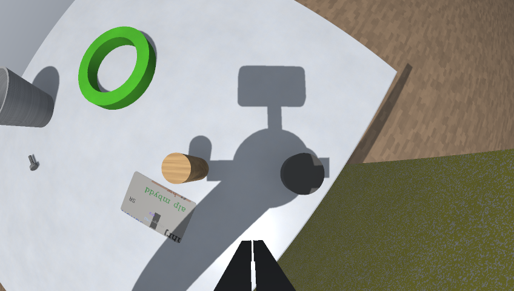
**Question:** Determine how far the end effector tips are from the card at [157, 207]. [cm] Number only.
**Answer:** 17.2

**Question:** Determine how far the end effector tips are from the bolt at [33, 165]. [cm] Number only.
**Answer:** 34.6

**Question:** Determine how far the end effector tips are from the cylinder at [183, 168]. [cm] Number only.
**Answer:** 8.8

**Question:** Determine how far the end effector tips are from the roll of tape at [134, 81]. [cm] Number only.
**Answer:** 22.6

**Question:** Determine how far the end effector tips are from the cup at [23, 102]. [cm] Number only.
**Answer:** 31.9

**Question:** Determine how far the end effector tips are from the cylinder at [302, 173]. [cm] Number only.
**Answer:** 12.1

